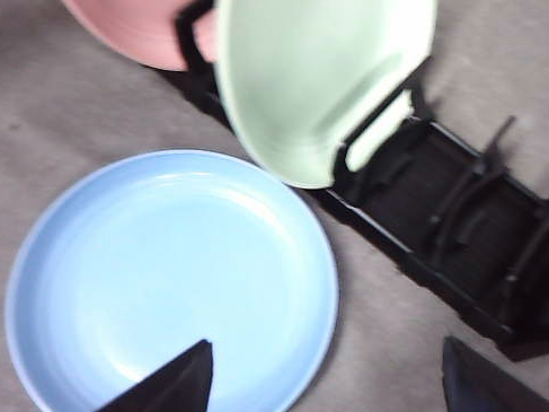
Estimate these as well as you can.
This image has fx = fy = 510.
**Question:** distance left right from fingers to the green plate @ (318,59), in centimeters? Number only. Count right as positive.
**Answer:** -0.6

**Question:** What is the forward (approach-axis) distance from the jaw tips to the green plate @ (318,59), in centimeters? Number only.
**Answer:** 26.9

